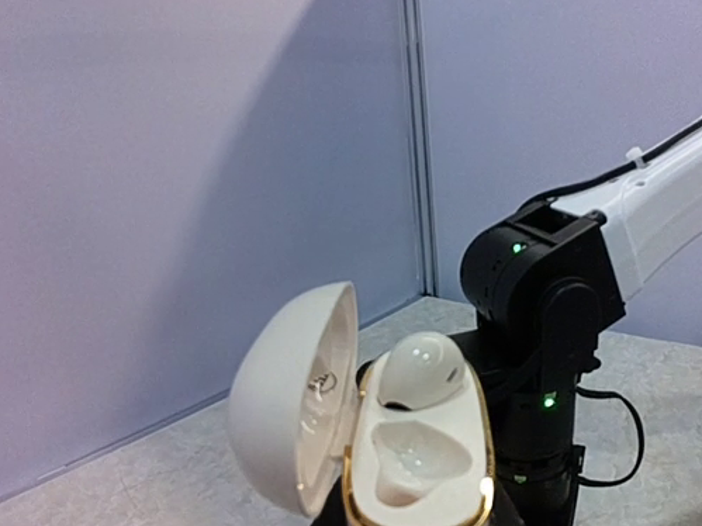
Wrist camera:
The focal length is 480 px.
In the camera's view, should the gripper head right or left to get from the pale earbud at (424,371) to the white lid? Left.
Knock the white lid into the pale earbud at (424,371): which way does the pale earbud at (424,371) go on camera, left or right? Right.
